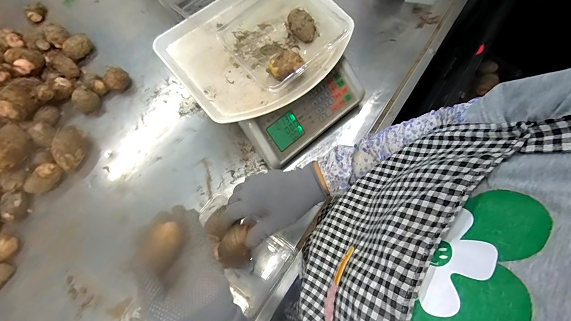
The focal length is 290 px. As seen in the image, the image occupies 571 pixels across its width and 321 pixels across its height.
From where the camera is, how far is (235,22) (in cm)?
50.1

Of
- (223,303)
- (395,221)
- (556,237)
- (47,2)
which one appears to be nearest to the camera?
(556,237)

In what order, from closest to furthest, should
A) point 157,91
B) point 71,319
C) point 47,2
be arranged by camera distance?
point 71,319 < point 157,91 < point 47,2

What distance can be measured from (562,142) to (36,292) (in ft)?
2.34

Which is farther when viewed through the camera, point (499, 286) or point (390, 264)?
point (390, 264)

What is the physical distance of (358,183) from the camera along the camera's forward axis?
0.34 metres

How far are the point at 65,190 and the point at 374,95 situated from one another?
2.052 feet

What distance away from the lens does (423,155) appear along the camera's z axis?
0.963 ft

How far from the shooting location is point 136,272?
294 millimetres

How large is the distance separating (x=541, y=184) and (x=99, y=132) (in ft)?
2.16

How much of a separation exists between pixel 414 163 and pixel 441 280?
127 millimetres

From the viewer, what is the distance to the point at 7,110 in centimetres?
49.2

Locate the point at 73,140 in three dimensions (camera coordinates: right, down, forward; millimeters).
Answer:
(-383, -36, 521)

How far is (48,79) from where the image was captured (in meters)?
0.58

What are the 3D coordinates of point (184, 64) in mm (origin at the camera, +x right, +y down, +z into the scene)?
(-170, -161, 484)

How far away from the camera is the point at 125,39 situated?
2.136 ft

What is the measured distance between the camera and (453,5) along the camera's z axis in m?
0.64

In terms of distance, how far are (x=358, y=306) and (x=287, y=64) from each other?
13.44 inches

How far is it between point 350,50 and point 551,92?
0.45 metres

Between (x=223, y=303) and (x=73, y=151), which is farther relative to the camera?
(x=73, y=151)

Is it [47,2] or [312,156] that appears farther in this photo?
[47,2]

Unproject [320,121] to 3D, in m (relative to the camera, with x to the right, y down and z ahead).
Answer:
(0.066, -0.075, 0.546)

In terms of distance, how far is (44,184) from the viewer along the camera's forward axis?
51.6 cm
